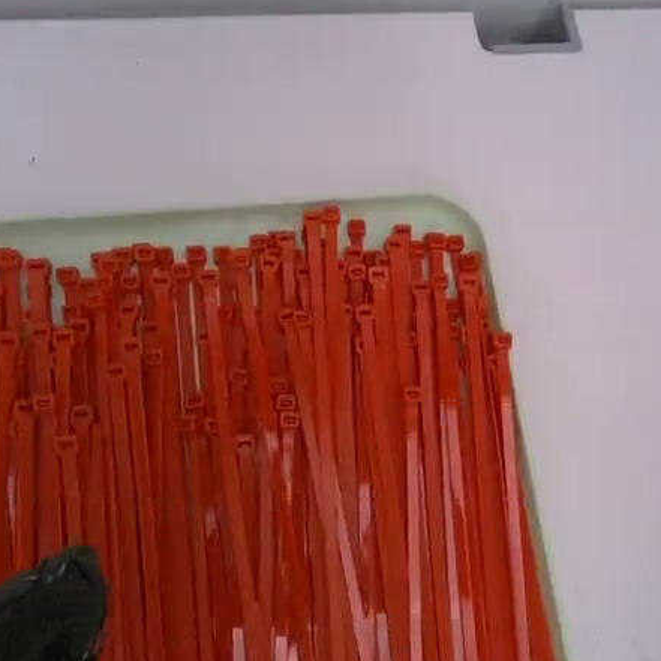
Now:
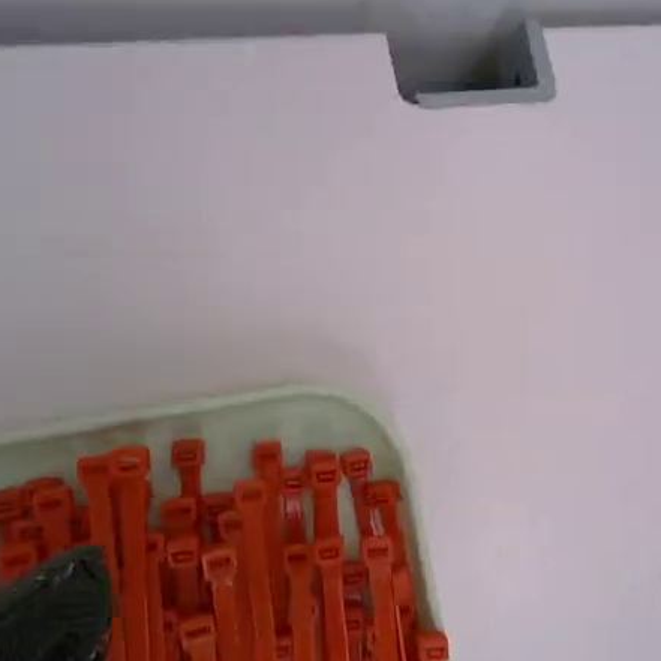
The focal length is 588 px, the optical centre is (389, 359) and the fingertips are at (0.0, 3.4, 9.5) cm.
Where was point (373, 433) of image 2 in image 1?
[466, 228]
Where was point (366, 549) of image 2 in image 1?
[462, 281]
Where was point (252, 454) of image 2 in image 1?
[393, 231]
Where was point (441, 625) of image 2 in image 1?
[507, 330]
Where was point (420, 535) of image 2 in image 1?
[494, 283]
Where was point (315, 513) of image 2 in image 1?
[430, 265]
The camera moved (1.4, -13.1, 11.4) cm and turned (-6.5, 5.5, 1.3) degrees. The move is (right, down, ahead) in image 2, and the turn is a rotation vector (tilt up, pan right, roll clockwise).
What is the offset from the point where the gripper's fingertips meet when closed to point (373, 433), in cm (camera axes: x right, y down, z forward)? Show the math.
Same point in image 1: (466, 228)
Lens distortion: small
Without the rotation = (466, 228) rotated by (6.5, -5.5, -1.3) degrees = (407, 156)
Parallax in y = 156 - 433 = -277 px
Pixels from centre = 156 - 359 = -203 px
Depth = (focal length * move down - pixels from centre * move ahead) / parallax = (588 * (-13.1) - (-203) * 11.4) / (-277) = (-7702.8 - (-2314.2)) / (-277) = -5388.6 / (-277) = 19.5 cm
Right of the camera = (x - centre x) * depth / focal length = (373 - 389) * 19.5 / 588 = -0.5 cm
Down from the camera = (y - centre y) * depth / focal length = (433 - 359) * 19.5 / 588 = 2.5 cm
From the fingertips = (right, down, depth) - fingertips = (-0.5, 2.5, 19.5) - (0.0, 3.4, 9.5) = (-0.5, -0.9, 10.0) cm
Would closing now pinch that exact spot? no
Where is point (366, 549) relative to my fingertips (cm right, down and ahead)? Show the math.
Same point in image 1: (462, 281)
Lens distortion: small
Without the rotation = (462, 281) rotated by (6.5, -5.5, -1.3) degrees = (404, 212)
Parallax in y = 212 - 549 = -337 px
Pixels from centre = 212 - 359 = -147 px
Depth = (focal length * move down - pixels from centre * move ahead) / parallax = (588 * (-13.1) - (-147) * 11.4) / (-337) = (-7702.8 - (-1675.8)) / (-337) = -6027 / (-337) = 17.9 cm
Right of the camera = (x - centre x) * depth / focal length = (366 - 389) * 17.9 / 588 = -0.7 cm
Down from the camera = (y - centre y) * depth / focal length = (549 - 359) * 17.9 / 588 = 5.8 cm
From the fingertips = (right, down, depth) - fingertips = (-0.7, 5.8, 17.9) - (0.0, 3.4, 9.5) = (-0.7, 2.4, 8.4) cm
Would closing now pinch that exact spot? no
